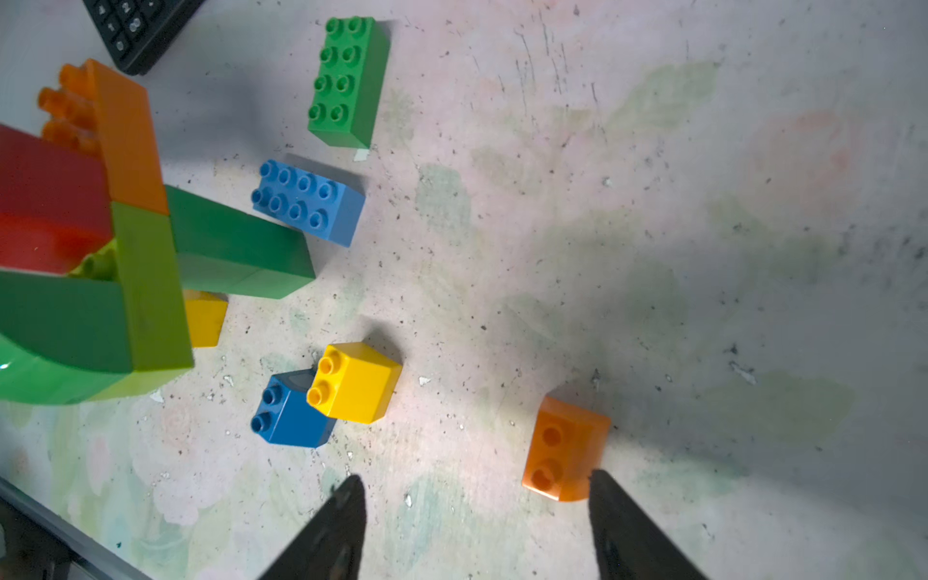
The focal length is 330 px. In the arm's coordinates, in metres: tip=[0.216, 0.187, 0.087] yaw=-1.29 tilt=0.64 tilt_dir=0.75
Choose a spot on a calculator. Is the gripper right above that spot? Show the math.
Calculator: at (136, 30)
Spot straight below the gripper: (519, 422)
Offset right in the image: about -0.302 m
Offset up in the image: about 0.269 m
Image right, in the arm's axes = (cos(yaw), sin(yaw)) = (cos(-1.29), sin(-1.29)) = (0.277, -0.961)
Image up, in the arm's axes = (-sin(yaw), cos(yaw)) = (0.961, 0.277)
Move = offset right * image right + offset up * image up = -0.302 * (0.277, -0.961) + 0.269 * (0.961, 0.277) = (0.175, 0.365) m
New position = tip + move = (0.216, 0.187) + (0.175, 0.365) = (0.391, 0.552) m
Distance to move = sqrt(0.175^2 + 0.365^2) = 0.405 m
Lined up (within 0.02 m)? 0.405 >= 0.02, so no
